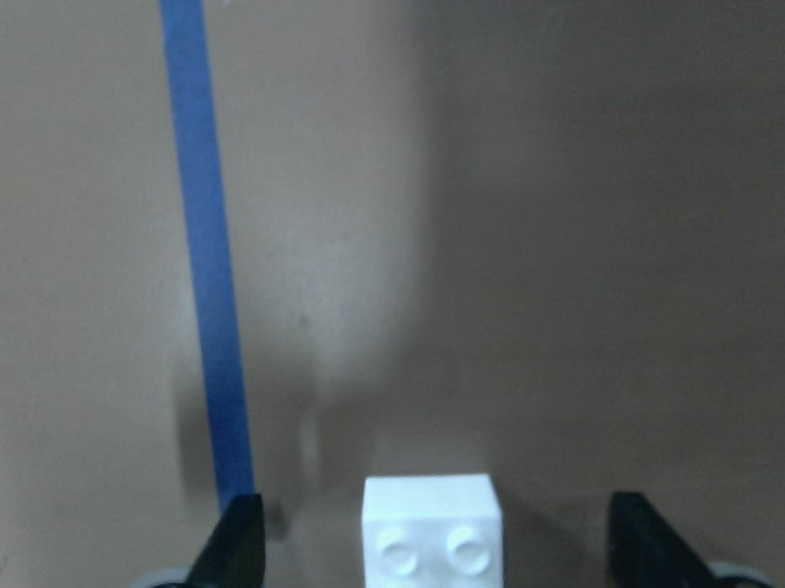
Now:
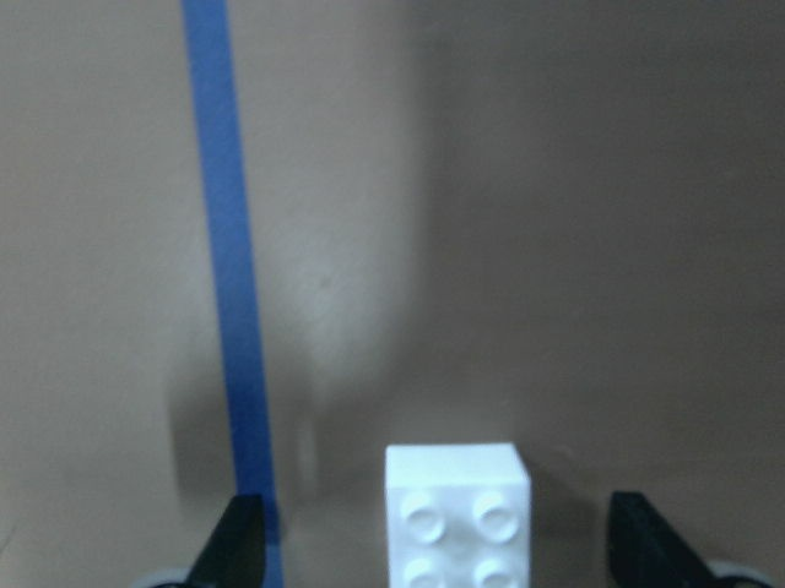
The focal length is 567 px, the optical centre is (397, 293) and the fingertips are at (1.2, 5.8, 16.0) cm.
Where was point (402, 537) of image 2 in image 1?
[377, 568]
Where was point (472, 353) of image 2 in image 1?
[448, 387]
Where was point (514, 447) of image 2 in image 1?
[489, 479]
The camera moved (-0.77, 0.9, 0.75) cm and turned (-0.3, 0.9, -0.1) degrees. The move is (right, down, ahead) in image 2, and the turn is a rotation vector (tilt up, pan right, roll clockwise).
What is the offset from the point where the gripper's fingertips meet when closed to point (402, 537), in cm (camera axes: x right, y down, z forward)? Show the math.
Match in image 1: (377, 568)
Lens distortion: small
Corrected for the turn = (377, 568) rotated by (0.3, -0.9, 0.1) degrees = (368, 564)
Shift in x = 368 - 402 = -34 px
Pixels from centre = 368 - 397 = -29 px
Depth = (focal length * move right - pixels from centre * move ahead) / shift = (567 * (-0.77) - (-29) * 0.75) / (-34) = (-436.59 - (-21.75)) / (-34) = -414.84 / (-34) = 12.2 cm
Right of the camera = (x - centre x) * depth / focal length = (402 - 397) * 12.2 / 567 = 0.1 cm
Down from the camera = (y - centre y) * depth / focal length = (537 - 293) * 12.2 / 567 = 5.3 cm
From the fingertips = (right, down, depth) - fingertips = (0.1, 5.3, 12.2) - (1.2, 5.8, 16.0) = (-1.1, -0.5, -3.8) cm
Would the fingertips close on that exact spot? maybe
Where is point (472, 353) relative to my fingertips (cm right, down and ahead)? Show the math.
Match in image 1: (448, 387)
Lens distortion: small
Corrected for the turn = (448, 387) rotated by (0.3, -0.9, 0.1) degrees = (439, 384)
Shift in x = 439 - 472 = -33 px
Pixels from centre = 439 - 397 = 42 px
Depth = (focal length * move right - pixels from centre * move ahead) / shift = (567 * (-0.77) - 42 * 0.75) / (-33) = (-436.59 - 31.5) / (-33) = -468.09 / (-33) = 14.2 cm
Right of the camera = (x - centre x) * depth / focal length = (472 - 397) * 14.2 / 567 = 1.9 cm
Down from the camera = (y - centre y) * depth / focal length = (353 - 293) * 14.2 / 567 = 1.5 cm
From the fingertips = (right, down, depth) - fingertips = (1.9, 1.5, 14.2) - (1.2, 5.8, 16.0) = (0.7, -4.3, -1.8) cm
Would the fingertips close on that exact spot? no
